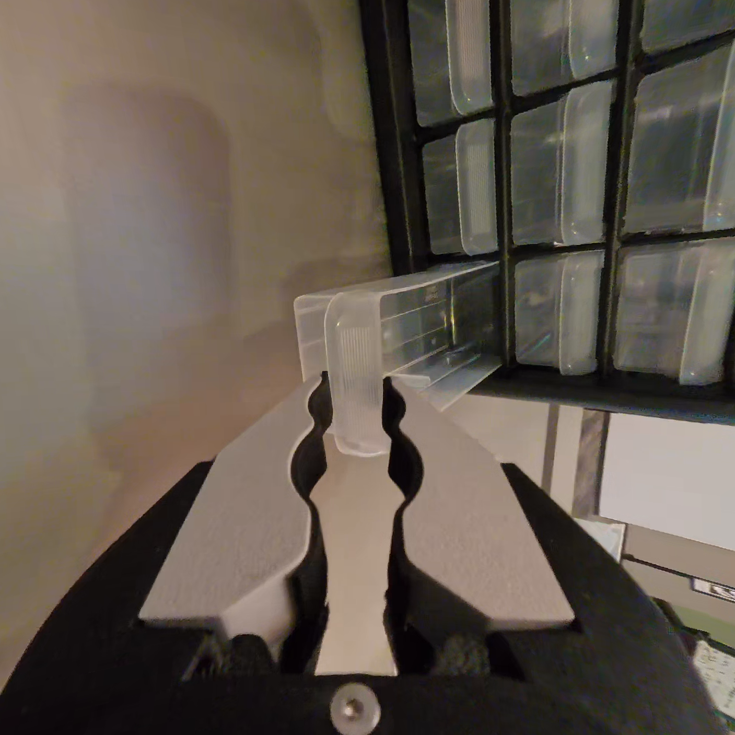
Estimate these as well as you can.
1. If you measured from the camera, would pixel <685, 507> or pixel <24, 461> be closer?
pixel <24, 461>
2. If you measured from the camera, would pixel <681, 656> or pixel <178, 256> be closer?
pixel <681, 656>
3. If you measured from the camera, would pixel <515, 178> or pixel <89, 625> be closer?
pixel <89, 625>
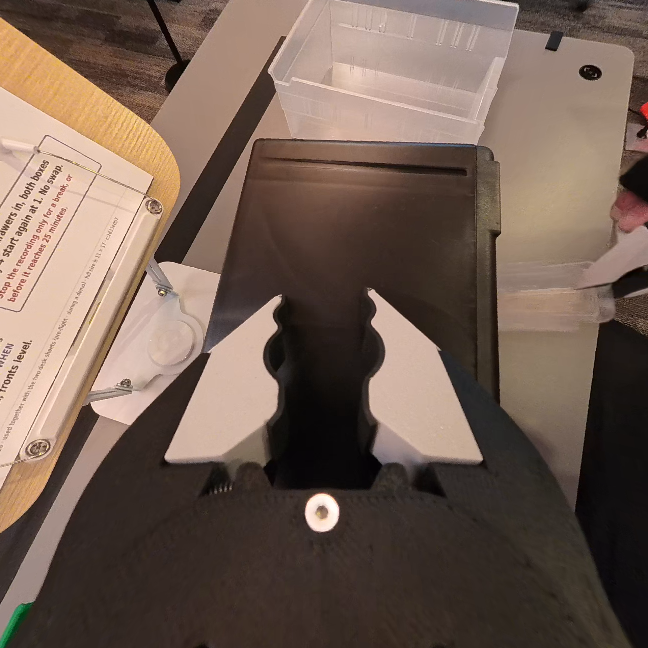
4. If you measured from the camera, would pixel <154, 8> or pixel <450, 37> be closer?
pixel <450, 37>
5. If you measured from the camera, would pixel <523, 299> or pixel <548, 370> be closer?
pixel <523, 299>
6. If you measured from the camera, would pixel <617, 10> or pixel <131, 260> be closer?
pixel <131, 260>
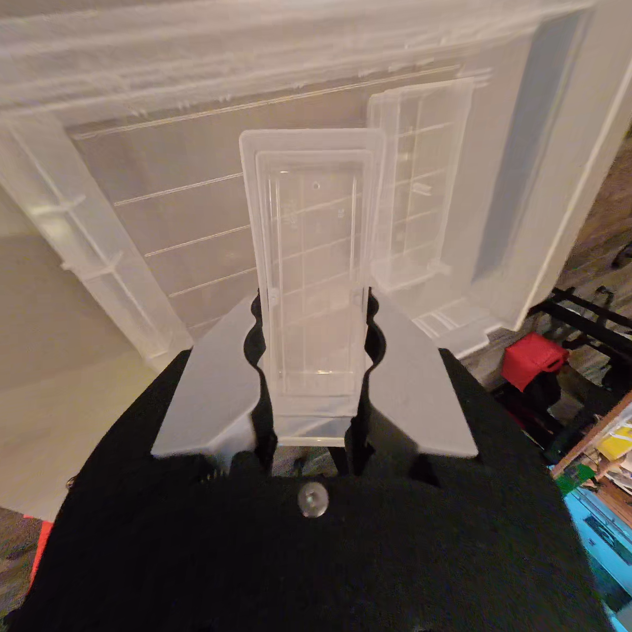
7. If you measured from the camera, would pixel <192, 248> or pixel <517, 391> be closer?
pixel <192, 248>
8. If you measured from the camera, would pixel <607, 501> or pixel <261, 171> be closer?
pixel <261, 171>
9. If you measured from the camera, would pixel <118, 439> or pixel <572, 475> be closer?
pixel <118, 439>
